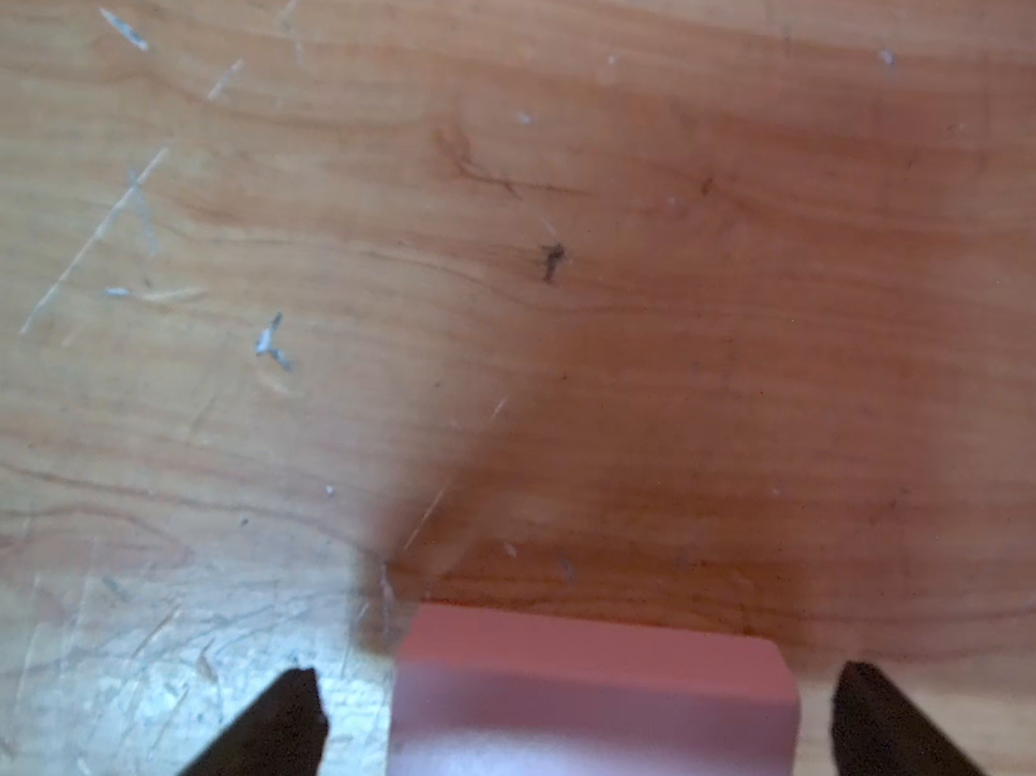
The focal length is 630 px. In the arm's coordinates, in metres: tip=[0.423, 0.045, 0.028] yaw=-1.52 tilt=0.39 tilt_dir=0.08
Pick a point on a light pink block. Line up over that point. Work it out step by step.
Light pink block: pixel (588, 756)
Where the gripper would land: (585, 705)
Gap right in the picture ≈ 0.001 m
Gap up in the picture ≈ 0.000 m
Picture right, in the arm's axes = (cos(yaw), sin(yaw)) = (cos(-1.52), sin(-1.52)) = (0.051, -0.999)
Picture up, in the arm's axes = (-sin(yaw), cos(yaw)) = (0.999, 0.051)
Move = gap right * picture right + gap up * picture up = 0.001 * (0.051, -0.999) + 0.000 * (0.999, 0.051) = (0.000, -0.001) m
Target = tip + move = (0.423, 0.045) + (0.000, -0.001) = (0.423, 0.044) m
Length of the move = sqrt(0.000^2 + (-0.001)^2) = 0.001 m
Lined up already (within 0.02 m)? 0.001 < 0.02, so yes
